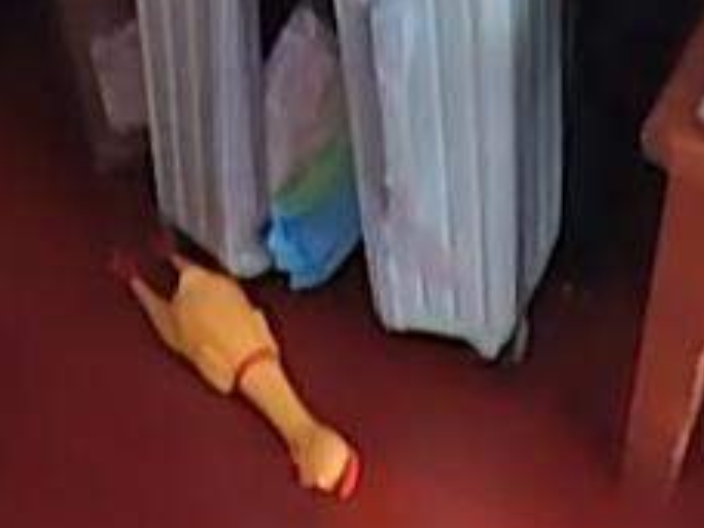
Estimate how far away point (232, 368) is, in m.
1.61
